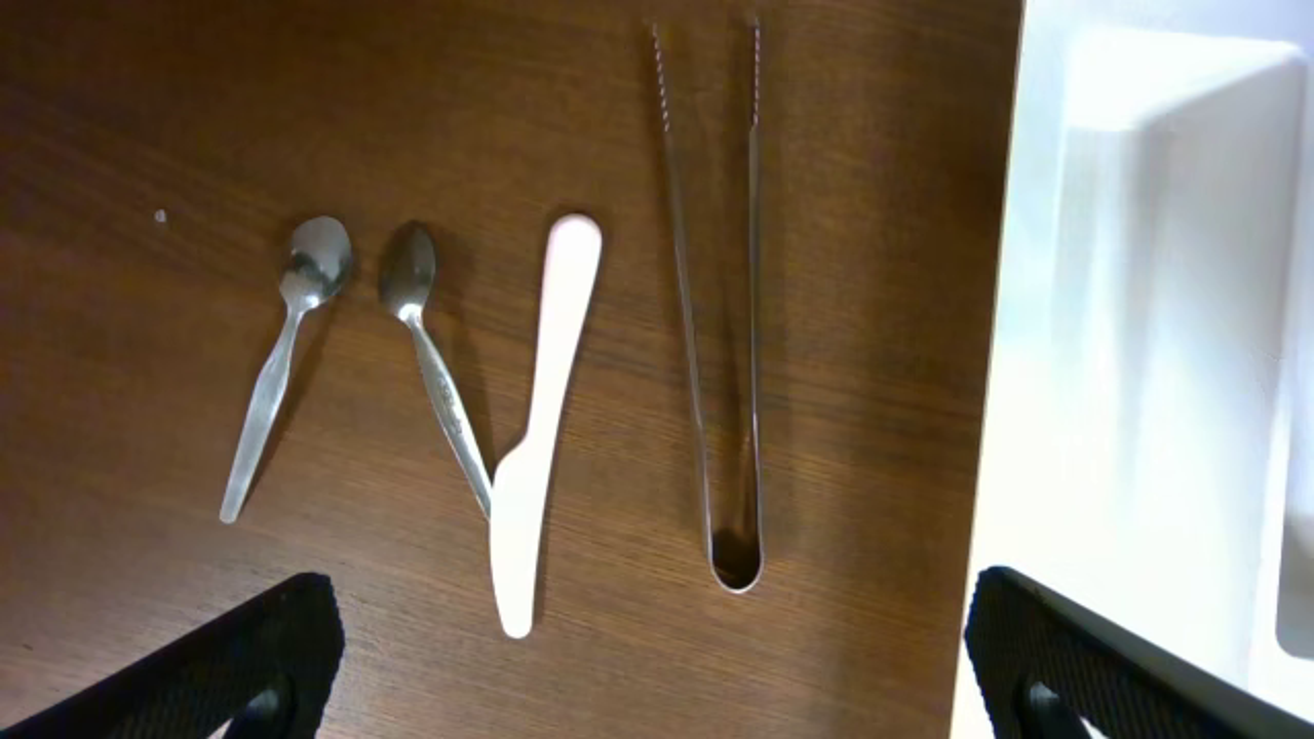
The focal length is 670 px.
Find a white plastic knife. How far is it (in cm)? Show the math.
Location: (522, 473)
Edges: (500, 616), (575, 216)
Span in pixels = sqrt((575 - 500)^2 + (616 - 216)^2) = 407 px
Real span: about 16.9 cm
Depth = focal length * real span / span in pixels = 670 * 16.9 / 407 = 27.8 cm
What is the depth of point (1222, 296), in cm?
23.1
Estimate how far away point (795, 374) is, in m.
0.272
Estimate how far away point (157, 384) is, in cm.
29.1
